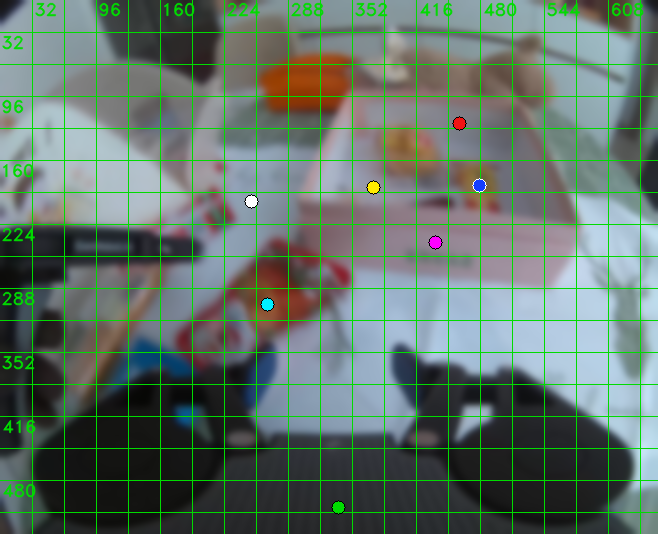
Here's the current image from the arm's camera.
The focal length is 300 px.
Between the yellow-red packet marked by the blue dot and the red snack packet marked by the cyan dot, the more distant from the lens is the yellow-red packet.
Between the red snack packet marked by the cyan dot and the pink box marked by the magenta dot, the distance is twelve centimetres.
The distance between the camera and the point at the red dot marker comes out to twenty-nine centimetres.
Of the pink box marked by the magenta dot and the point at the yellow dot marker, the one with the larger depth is the point at the yellow dot marker.
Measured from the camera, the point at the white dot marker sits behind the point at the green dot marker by twenty-seven centimetres.
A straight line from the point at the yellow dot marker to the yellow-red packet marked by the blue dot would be ten centimetres long.
